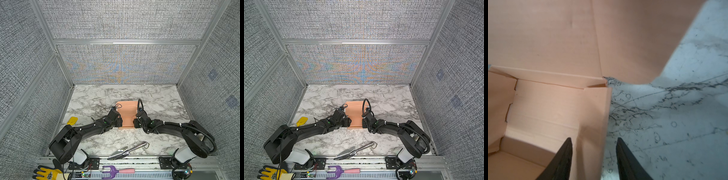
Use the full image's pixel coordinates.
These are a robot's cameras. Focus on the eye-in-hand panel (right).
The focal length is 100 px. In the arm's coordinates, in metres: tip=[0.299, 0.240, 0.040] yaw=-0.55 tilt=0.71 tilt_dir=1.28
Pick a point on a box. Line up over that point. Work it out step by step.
Box: pixel (542, 109)
Where the gripper would land: (601, 137)
Error right in the image ≈ -0.084 m
Error up in the image ≈ 0.032 m
Image right, in the arm's axes = (cos(yaw), sin(yaw)) = (cos(-0.55), sin(-0.55)) = (0.853, -0.523)
Image up, in the arm's axes = (-sin(yaw), cos(yaw)) = (0.523, 0.853)
Move = error right × image right + error up × image up = -0.084 × (0.853, -0.523) + 0.032 × (0.523, 0.853) = (-0.055, 0.071) m
Target = tip + move = (0.299, 0.240) + (-0.055, 0.071) = (0.244, 0.311) m
Distance to move = √((-0.055)² + 0.071²) = 0.090 m
Lined up before moving (within 0.02 m)? 0.090 ≥ 0.02, so no
